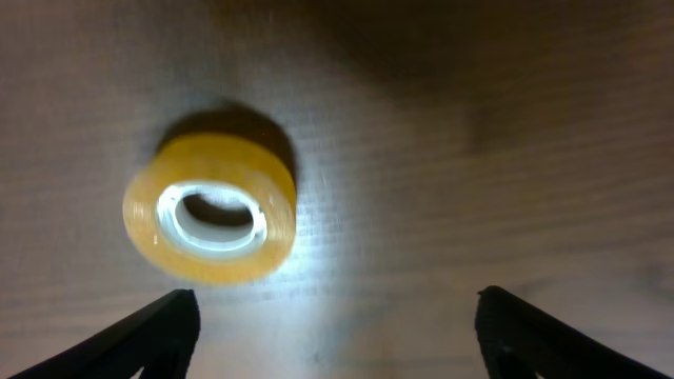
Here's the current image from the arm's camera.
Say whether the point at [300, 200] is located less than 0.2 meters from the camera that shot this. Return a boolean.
True
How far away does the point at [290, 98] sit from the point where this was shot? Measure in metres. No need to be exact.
0.12
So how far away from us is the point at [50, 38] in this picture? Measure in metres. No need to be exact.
0.10
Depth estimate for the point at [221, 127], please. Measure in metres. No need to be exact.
0.12
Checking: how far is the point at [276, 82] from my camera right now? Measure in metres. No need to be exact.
0.12
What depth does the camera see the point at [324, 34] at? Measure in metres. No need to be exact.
0.11
